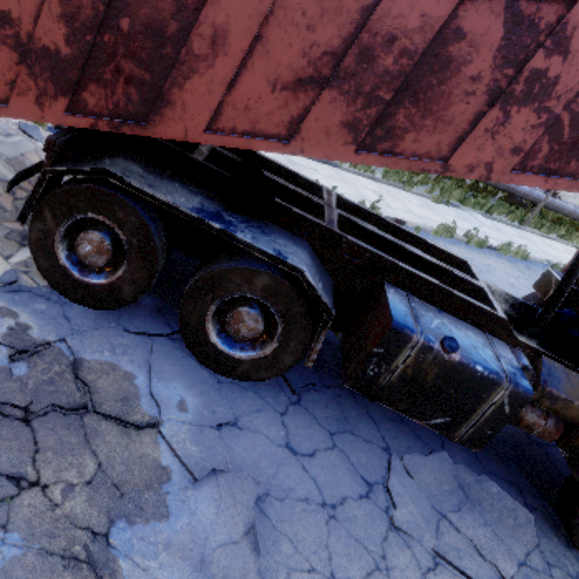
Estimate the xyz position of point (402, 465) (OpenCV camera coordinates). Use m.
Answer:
(1.09, 1.76, 5.64)

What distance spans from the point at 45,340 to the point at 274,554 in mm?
2501

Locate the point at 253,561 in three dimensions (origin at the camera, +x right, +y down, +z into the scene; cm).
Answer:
(-28, 189, 379)

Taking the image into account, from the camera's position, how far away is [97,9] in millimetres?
3603

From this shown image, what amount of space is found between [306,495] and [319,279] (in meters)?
1.86

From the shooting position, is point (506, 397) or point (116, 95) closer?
point (116, 95)

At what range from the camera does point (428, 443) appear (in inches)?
248

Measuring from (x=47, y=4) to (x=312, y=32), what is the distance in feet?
6.38

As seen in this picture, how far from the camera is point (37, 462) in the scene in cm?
353

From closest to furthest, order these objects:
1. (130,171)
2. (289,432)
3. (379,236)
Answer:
(130,171)
(289,432)
(379,236)

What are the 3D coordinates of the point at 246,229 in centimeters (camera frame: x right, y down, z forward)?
(-41, -54, 472)

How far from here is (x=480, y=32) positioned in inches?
144

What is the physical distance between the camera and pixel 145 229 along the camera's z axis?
4571 mm

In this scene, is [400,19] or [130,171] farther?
[130,171]

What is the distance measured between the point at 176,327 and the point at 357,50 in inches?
124

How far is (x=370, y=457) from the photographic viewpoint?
18.2 ft

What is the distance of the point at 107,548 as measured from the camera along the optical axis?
3.30 meters

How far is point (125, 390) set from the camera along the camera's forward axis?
443 centimetres

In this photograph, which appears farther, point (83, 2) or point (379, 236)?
point (379, 236)

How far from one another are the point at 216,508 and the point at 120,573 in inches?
33.1

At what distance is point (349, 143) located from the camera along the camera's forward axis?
3.99 m

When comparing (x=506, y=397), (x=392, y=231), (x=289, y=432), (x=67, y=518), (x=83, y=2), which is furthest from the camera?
(x=392, y=231)

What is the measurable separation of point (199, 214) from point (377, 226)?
276 centimetres
